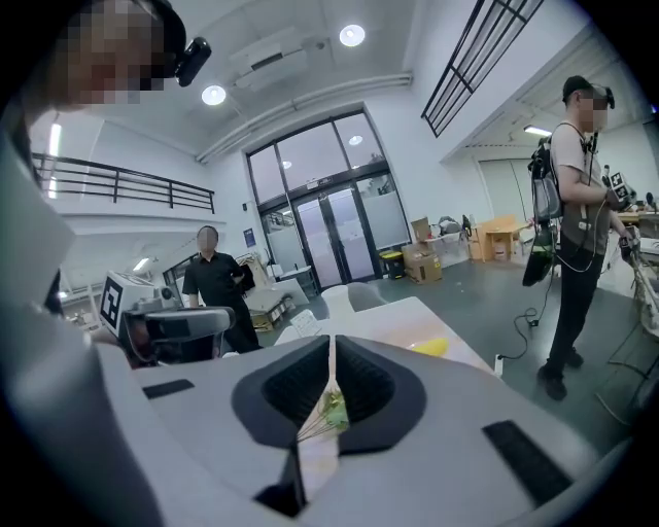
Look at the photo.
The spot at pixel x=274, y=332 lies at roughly 2.44 m from the camera.
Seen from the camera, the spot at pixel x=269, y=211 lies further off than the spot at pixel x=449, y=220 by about 1.32 m.
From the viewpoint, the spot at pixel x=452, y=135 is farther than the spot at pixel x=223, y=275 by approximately 0.89 m.
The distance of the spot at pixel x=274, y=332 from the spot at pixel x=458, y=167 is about 5.39 m.
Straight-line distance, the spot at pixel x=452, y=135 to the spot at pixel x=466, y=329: 3.46 m.
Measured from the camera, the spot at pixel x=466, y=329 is 1.20 m away.
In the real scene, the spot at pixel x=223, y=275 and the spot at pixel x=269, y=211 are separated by 3.14 m, point to point.
